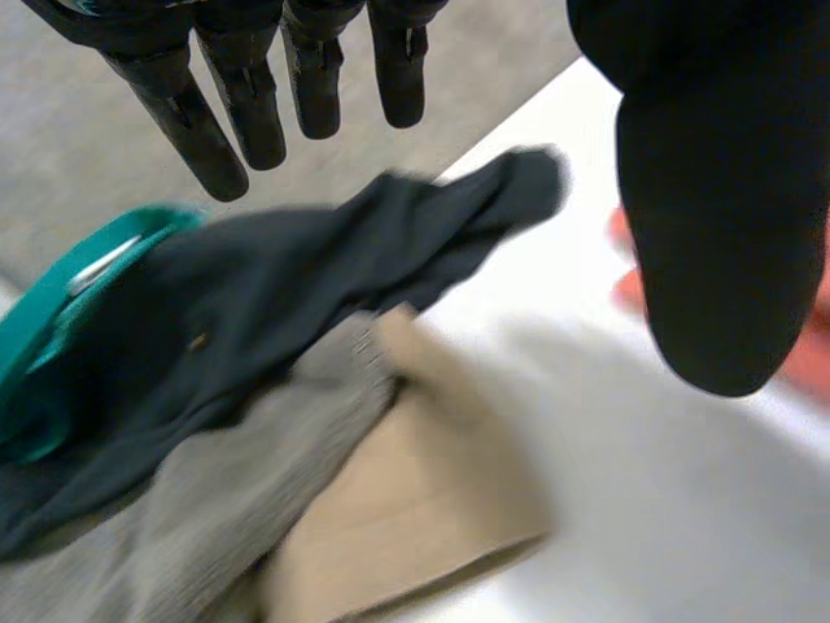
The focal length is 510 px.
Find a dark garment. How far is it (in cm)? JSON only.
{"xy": [209, 321], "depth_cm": 33.7}
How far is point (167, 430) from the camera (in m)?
0.311
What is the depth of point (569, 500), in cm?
20.5
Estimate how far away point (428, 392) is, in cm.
23.9
